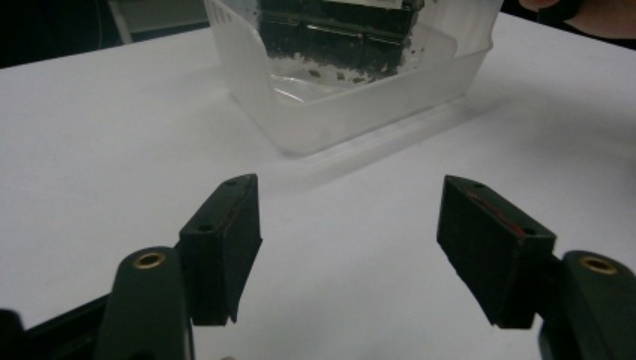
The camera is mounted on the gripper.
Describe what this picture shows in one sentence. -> A robot gripper's two dark jaws are held over a white table, with a clear plastic container holding a dark, worn-looking object in front of them and part of a hand at the upper right.
Now find how far the surface at column 434, row 99 is from the surface at column 212, row 323. In meters, please. -> A straight line from the surface at column 212, row 323 to the surface at column 434, row 99 would be 0.283 metres long.
Find the depth of the surface at column 411, row 222. In meters, please. -> The surface at column 411, row 222 appears at a camera distance of 0.214 metres.
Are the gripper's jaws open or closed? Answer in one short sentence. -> The gripper's jaws are open.
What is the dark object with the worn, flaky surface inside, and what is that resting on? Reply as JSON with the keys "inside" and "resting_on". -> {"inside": "clear plastic container", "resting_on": "white table"}
Is the distance from the camera to the surface at column 212, row 323 smaller than the distance from the camera to the surface at column 441, row 324? Return a boolean. -> True
depth of the tub at column 338, row 113
In meters, please. -> The distance between the lens and the tub at column 338, row 113 is 0.237 metres.
